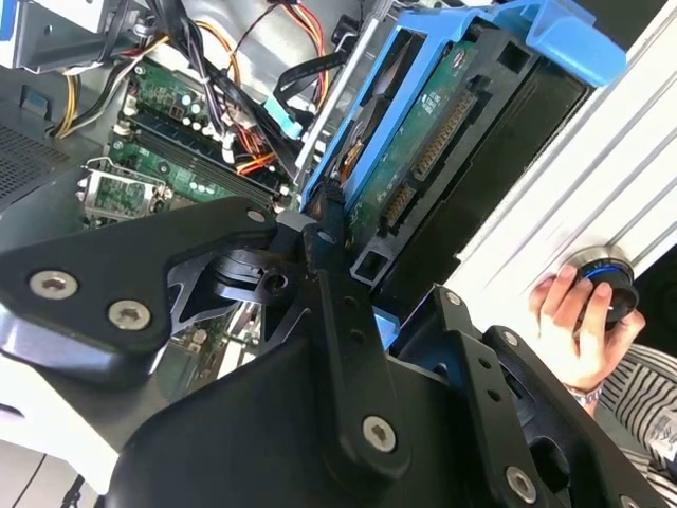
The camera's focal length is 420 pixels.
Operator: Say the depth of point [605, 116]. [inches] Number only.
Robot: 14.5
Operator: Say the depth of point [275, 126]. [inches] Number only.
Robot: 12.1
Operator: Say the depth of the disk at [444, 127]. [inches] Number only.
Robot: 4.3
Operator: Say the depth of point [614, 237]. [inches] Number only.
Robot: 17.0
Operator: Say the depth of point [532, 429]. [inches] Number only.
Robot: 3.9
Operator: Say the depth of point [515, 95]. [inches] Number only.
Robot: 3.9
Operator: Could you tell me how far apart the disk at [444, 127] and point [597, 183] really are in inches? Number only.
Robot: 14.6
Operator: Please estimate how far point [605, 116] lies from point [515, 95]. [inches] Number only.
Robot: 13.6
